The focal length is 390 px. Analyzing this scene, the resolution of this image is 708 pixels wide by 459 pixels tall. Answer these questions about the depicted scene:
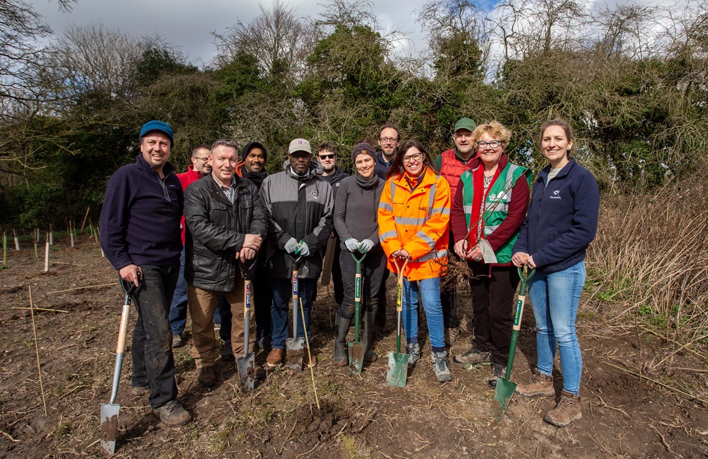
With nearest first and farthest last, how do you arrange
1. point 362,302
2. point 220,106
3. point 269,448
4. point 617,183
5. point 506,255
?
point 269,448
point 506,255
point 362,302
point 617,183
point 220,106

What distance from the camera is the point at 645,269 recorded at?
5.47 m

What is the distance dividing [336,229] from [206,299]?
1350mm

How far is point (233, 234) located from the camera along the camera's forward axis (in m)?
3.28

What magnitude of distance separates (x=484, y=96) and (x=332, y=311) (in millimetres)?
7065

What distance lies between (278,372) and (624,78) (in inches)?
430

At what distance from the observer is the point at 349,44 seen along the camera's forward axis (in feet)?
34.4

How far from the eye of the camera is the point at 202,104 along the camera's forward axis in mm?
15406

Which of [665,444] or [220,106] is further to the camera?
[220,106]

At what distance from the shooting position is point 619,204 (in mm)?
7398

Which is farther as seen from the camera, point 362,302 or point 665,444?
point 362,302

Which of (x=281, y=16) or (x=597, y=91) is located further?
(x=281, y=16)

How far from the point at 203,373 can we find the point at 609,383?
3.78m

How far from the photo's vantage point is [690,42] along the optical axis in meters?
8.99

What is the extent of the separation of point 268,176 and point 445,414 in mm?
2757

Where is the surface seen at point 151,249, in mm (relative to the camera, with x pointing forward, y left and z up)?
(2998, 1559, -156)

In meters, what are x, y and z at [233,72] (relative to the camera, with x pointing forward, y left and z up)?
(14.91, 4.62, 6.02)

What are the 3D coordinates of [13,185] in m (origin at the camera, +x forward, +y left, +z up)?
(14.80, 12.97, 1.67)

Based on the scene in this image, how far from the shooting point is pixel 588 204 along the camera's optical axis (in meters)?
2.78

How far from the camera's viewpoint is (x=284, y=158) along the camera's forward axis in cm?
1156

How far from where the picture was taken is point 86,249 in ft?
36.3

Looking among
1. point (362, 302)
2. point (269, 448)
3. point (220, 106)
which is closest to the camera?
point (269, 448)

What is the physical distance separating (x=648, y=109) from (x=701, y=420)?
9064 mm
